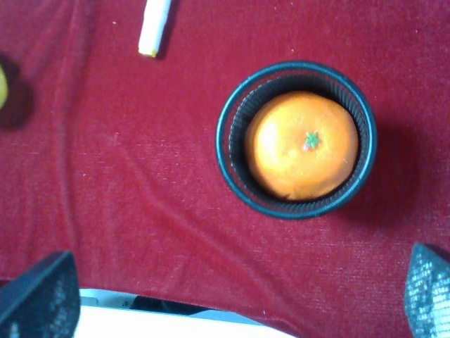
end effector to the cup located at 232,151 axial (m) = 0.149
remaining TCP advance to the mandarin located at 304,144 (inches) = 5.8
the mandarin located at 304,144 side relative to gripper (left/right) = right
